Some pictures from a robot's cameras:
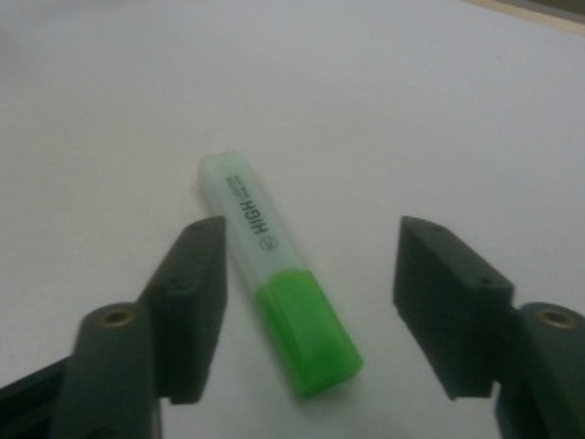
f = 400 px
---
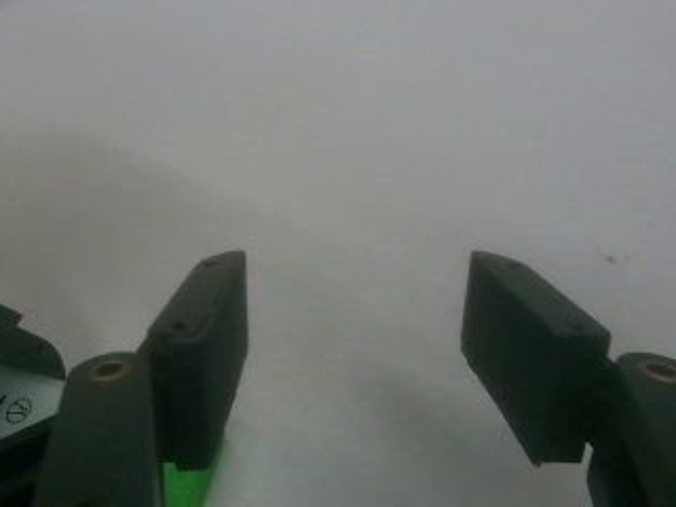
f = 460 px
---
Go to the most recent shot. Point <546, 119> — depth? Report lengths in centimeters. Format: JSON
{"value_cm": 19.9}

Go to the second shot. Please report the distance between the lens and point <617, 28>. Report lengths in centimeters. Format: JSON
{"value_cm": 23.0}

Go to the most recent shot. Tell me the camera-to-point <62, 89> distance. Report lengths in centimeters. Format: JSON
{"value_cm": 24.1}

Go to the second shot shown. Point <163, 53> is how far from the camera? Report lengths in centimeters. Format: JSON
{"value_cm": 25.3}

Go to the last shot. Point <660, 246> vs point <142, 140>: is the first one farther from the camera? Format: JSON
{"value": false}

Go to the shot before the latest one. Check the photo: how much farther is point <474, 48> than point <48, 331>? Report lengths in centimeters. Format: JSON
{"value_cm": 17.3}

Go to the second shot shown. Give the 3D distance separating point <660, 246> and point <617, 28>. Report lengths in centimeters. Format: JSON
{"value_cm": 13.2}

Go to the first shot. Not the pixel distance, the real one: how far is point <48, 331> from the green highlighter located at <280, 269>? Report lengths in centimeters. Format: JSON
{"value_cm": 9.1}

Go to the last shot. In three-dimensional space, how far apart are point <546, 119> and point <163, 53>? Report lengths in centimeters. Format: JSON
{"value_cm": 20.2}

